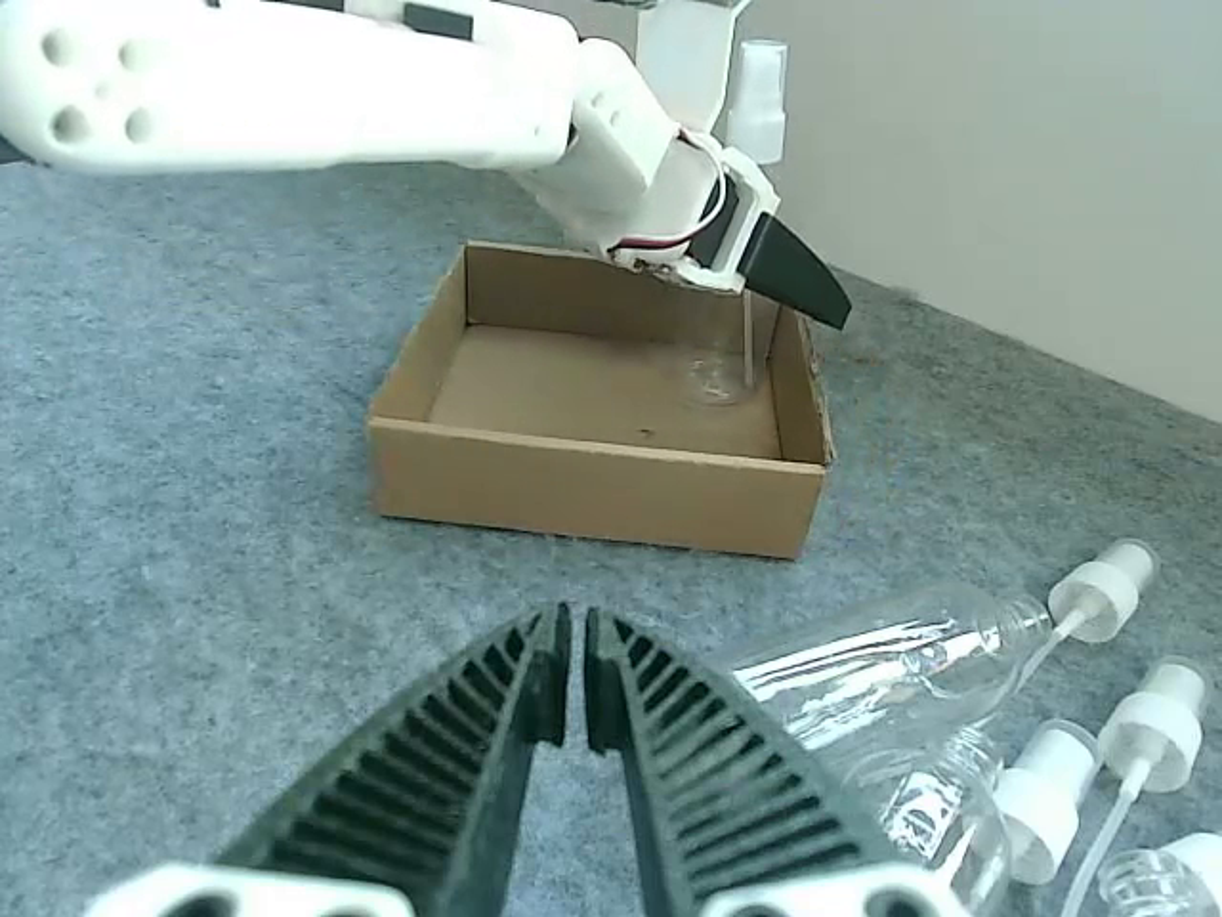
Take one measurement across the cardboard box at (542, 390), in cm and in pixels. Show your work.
Actual span ≈ 15.7 cm
Edge pixels: (389, 374), (827, 422)
Span in pixels = √((827 − 389)² + (422 − 374)²) = 441 px
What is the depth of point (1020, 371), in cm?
43.2
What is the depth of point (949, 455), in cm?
36.7
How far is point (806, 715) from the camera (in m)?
0.252
